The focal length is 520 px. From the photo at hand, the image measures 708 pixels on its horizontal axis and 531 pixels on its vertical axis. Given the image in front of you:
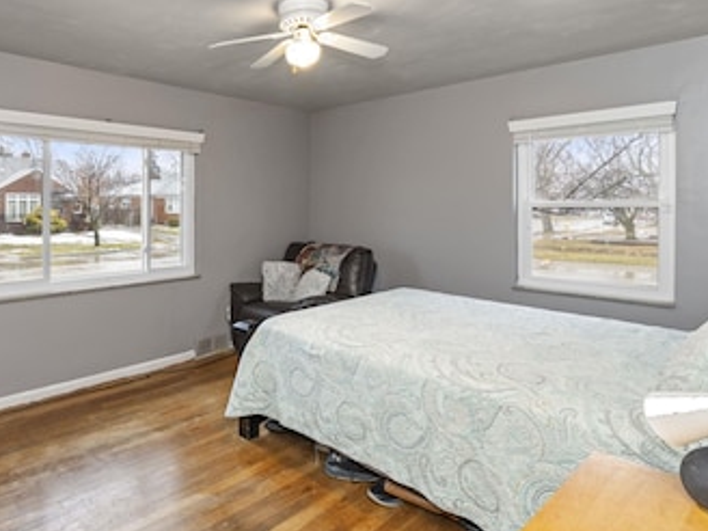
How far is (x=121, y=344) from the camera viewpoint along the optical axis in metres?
3.73

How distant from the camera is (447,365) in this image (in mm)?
2417

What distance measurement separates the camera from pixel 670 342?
9.49ft

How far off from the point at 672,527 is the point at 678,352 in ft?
3.56

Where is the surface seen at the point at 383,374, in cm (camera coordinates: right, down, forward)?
(8, 46, 242)

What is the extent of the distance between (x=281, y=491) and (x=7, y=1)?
2693mm

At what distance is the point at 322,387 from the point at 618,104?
2.66 m

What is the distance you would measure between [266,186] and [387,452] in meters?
3.01

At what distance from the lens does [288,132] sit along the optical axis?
4958 millimetres

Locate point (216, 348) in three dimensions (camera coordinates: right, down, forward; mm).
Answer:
(-1243, 716, 4488)

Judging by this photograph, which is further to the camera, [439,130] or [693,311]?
[439,130]

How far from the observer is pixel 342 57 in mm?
3380

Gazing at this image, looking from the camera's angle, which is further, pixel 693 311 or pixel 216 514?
pixel 693 311

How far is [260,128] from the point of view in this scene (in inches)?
184

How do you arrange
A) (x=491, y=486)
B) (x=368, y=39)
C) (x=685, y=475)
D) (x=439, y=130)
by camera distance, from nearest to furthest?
1. (x=685, y=475)
2. (x=491, y=486)
3. (x=368, y=39)
4. (x=439, y=130)

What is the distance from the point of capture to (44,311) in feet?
10.6

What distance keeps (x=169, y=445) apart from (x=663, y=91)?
11.8 feet

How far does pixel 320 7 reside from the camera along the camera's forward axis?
7.68 ft

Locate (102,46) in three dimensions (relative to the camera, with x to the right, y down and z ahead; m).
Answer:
(-1.54, -1.34, 2.82)

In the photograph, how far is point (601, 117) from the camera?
3746mm

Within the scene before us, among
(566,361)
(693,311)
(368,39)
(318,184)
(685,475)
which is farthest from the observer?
(318,184)

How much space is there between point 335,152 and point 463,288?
1.73 meters

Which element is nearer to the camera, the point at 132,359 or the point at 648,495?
the point at 648,495
